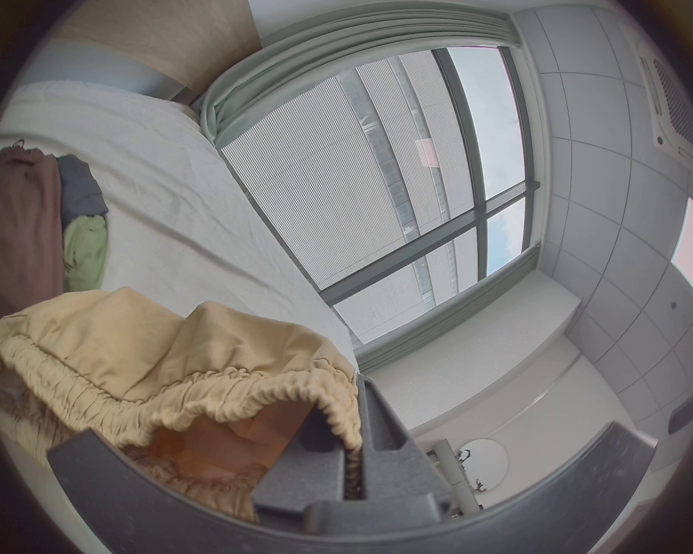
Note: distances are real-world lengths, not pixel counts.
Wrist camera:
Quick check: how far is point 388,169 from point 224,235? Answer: 1.07 m.
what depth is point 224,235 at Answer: 0.58 m.
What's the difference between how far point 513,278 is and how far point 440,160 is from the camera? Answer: 0.66 m.
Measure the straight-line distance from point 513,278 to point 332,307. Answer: 2.19 m.
